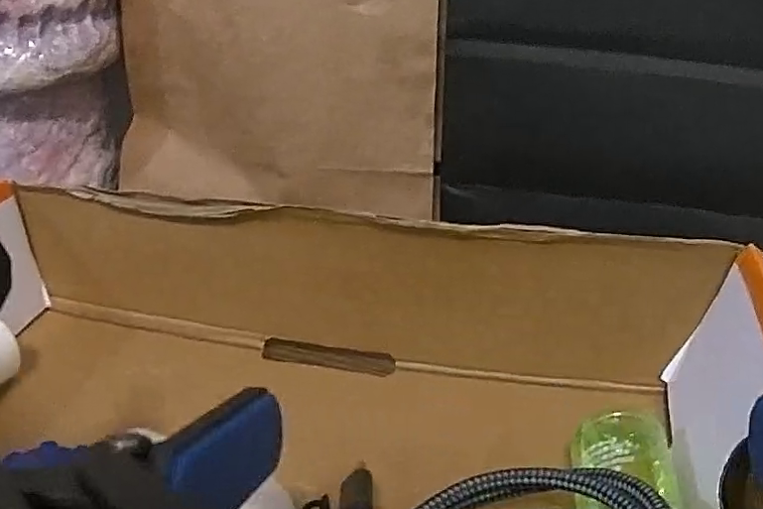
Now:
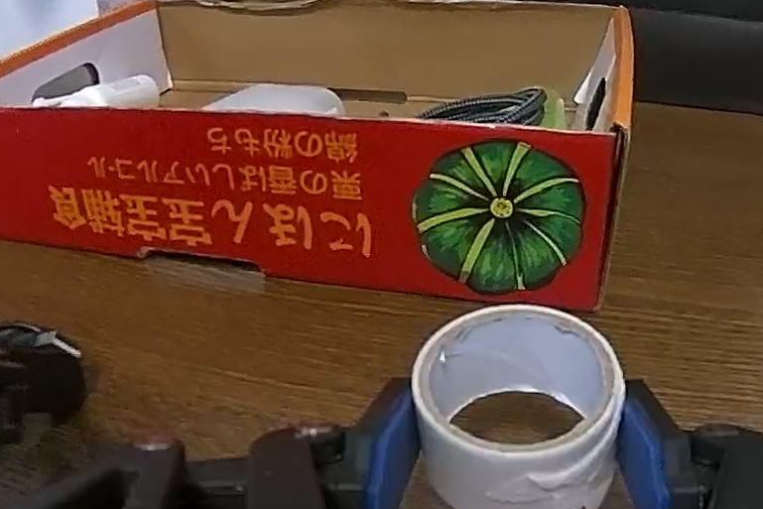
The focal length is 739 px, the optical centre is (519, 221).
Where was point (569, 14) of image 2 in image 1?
[663, 252]
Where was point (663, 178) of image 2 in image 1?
out of view
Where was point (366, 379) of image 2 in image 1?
out of view
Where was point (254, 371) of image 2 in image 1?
out of view
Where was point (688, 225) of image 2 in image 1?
out of view
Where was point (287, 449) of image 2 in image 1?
on the gripper
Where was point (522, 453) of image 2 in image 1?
out of view
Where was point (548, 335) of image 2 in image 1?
out of view
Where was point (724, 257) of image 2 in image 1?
out of view
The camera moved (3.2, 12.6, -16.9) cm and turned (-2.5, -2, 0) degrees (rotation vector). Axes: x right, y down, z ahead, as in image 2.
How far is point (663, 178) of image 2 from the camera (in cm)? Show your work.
Same point in image 1: out of view, so can't triangulate
Depth by eye ≈ 38.3 cm
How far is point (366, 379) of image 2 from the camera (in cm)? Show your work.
Same point in image 1: out of view, so can't triangulate
Depth by eye ≈ 23.0 cm
